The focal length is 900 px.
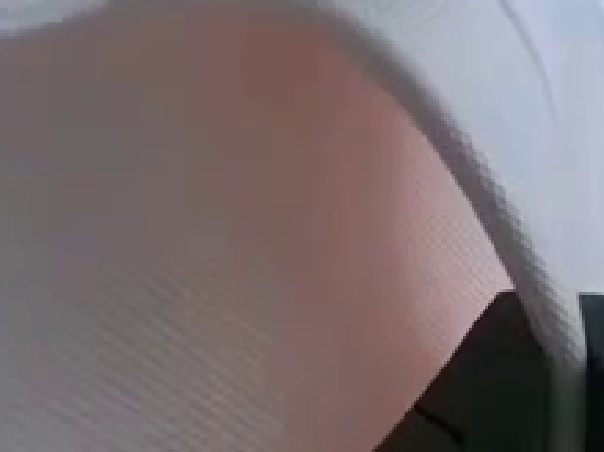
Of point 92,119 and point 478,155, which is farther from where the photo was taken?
point 92,119

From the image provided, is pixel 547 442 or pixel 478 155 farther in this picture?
pixel 478 155

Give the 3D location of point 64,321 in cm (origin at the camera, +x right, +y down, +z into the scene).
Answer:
(-4.0, 1.6, 16.8)

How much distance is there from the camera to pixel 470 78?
0.330 feet

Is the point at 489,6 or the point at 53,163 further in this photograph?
the point at 53,163

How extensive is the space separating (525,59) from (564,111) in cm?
1.1

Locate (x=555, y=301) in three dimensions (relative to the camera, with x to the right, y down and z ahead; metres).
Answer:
(0.026, 0.008, 0.090)

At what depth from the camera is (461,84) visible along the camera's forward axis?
99mm

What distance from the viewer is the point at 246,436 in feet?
0.533

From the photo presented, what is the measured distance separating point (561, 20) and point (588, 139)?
1.8 cm

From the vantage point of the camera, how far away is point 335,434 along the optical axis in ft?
0.524

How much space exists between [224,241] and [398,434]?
0.097 meters

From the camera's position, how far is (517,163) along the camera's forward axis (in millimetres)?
99

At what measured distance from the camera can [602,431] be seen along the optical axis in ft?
0.274

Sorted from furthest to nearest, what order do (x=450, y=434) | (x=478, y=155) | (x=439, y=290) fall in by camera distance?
(x=439, y=290)
(x=478, y=155)
(x=450, y=434)

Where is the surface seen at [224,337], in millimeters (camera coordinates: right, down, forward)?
(-12, 19, 164)

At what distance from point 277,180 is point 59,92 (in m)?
0.040

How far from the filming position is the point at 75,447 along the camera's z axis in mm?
166

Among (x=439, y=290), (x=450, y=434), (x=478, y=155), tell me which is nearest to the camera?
(x=450, y=434)

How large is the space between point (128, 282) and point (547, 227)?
0.091m

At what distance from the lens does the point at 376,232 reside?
0.156m

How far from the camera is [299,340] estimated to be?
0.162 metres

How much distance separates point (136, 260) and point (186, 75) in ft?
0.110
